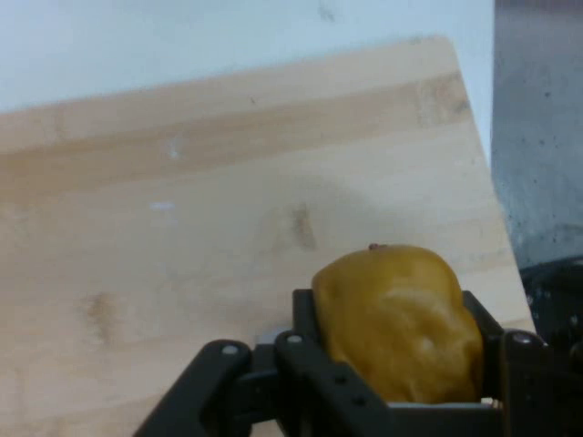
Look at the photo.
distance the spot at pixel (199, 48) to the spot at pixel (261, 404) (m): 0.192
viewer distance to the spot at pixel (473, 289) (m): 0.252
the spot at pixel (547, 356) depth from viewpoint (m): 0.126
the spot at pixel (199, 48) camera depth (m): 0.270
the spot at pixel (485, 362) depth (from camera) (m): 0.142
